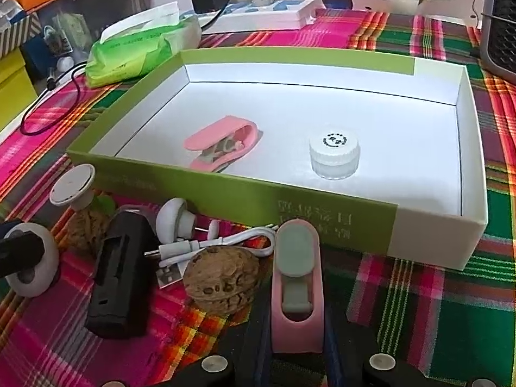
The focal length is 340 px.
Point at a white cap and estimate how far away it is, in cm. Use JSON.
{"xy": [335, 150], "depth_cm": 17.4}
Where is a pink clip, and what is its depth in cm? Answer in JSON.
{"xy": [230, 138], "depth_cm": 19.4}
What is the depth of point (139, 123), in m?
0.245
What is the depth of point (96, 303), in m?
0.126
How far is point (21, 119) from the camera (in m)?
0.353
